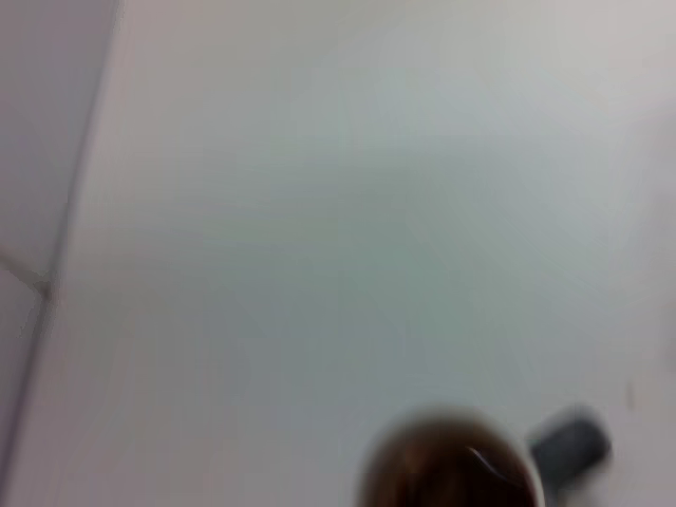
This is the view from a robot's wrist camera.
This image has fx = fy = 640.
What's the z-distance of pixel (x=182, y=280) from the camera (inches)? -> 17.8
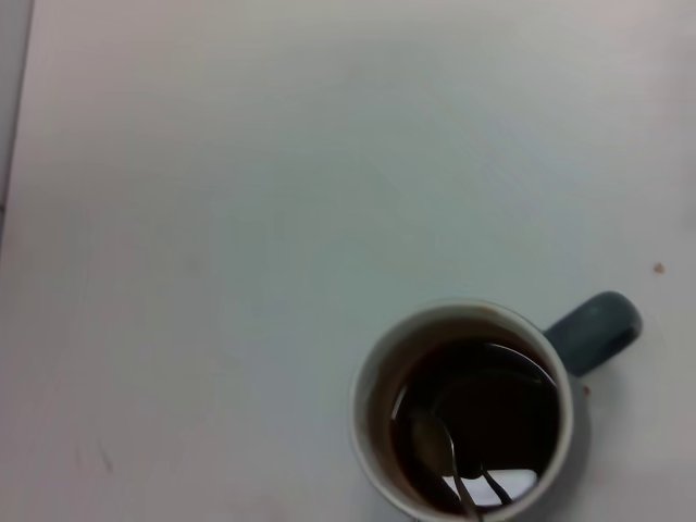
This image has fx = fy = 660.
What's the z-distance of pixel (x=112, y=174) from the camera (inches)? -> 17.1
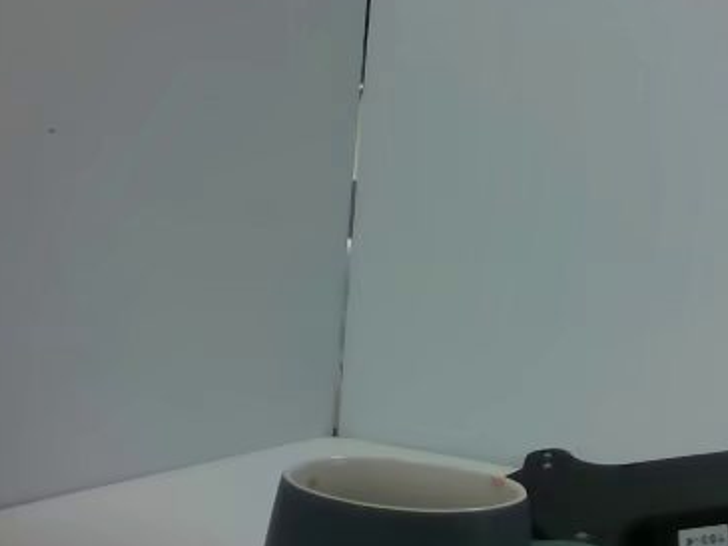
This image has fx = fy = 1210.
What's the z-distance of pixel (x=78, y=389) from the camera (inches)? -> 27.6
